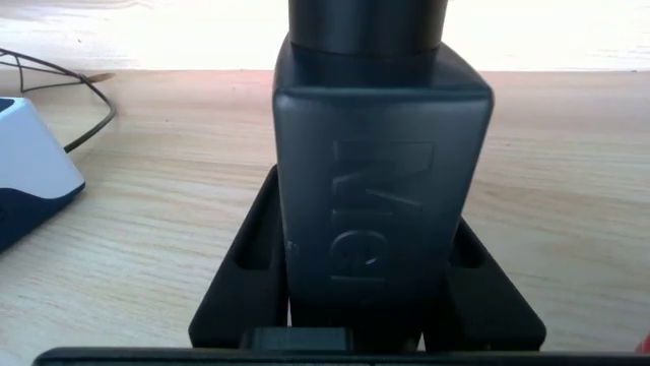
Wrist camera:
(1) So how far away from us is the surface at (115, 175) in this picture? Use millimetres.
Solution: around 247 millimetres
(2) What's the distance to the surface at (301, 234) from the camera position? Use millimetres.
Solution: around 66 millimetres
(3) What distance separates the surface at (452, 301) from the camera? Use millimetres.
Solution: around 72 millimetres
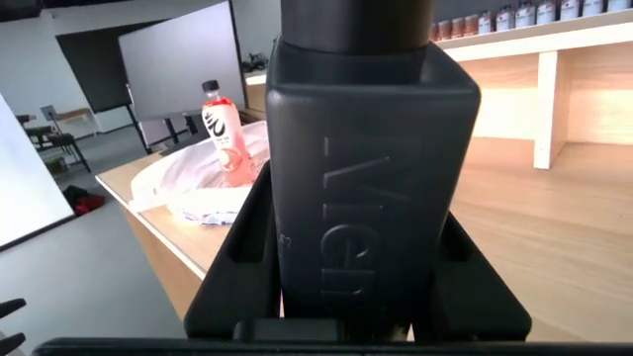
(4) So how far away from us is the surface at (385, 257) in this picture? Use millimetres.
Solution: around 71 millimetres
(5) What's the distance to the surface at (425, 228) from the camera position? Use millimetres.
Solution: around 67 millimetres
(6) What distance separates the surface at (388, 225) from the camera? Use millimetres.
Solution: around 66 millimetres
